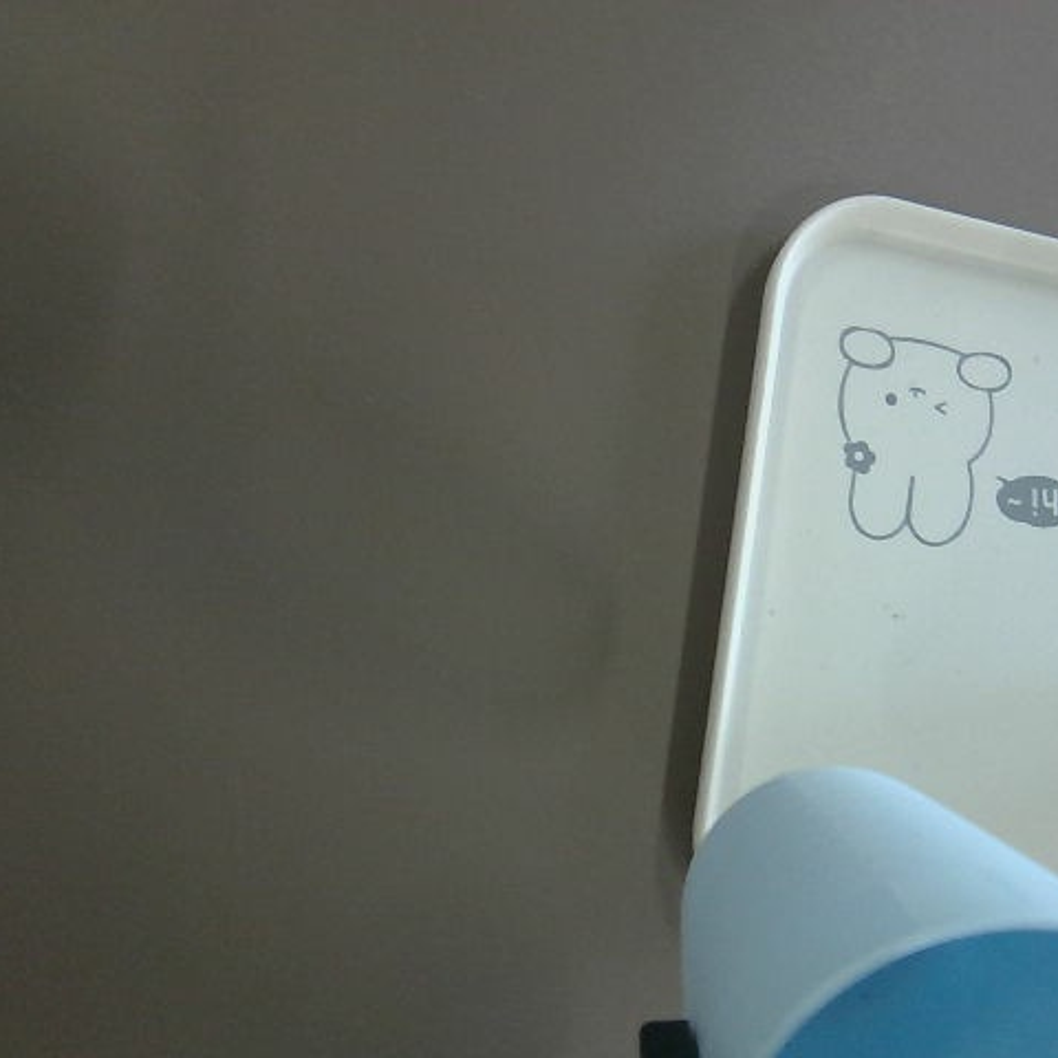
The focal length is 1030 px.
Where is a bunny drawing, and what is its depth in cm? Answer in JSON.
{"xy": [913, 430], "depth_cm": 31.5}
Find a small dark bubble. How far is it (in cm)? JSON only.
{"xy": [1037, 503], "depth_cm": 32.7}
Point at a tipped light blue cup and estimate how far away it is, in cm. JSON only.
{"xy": [913, 929], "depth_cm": 16.0}
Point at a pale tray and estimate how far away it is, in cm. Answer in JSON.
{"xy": [739, 664], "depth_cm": 29.7}
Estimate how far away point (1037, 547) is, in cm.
32.7
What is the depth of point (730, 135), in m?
0.301
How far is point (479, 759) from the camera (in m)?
0.278
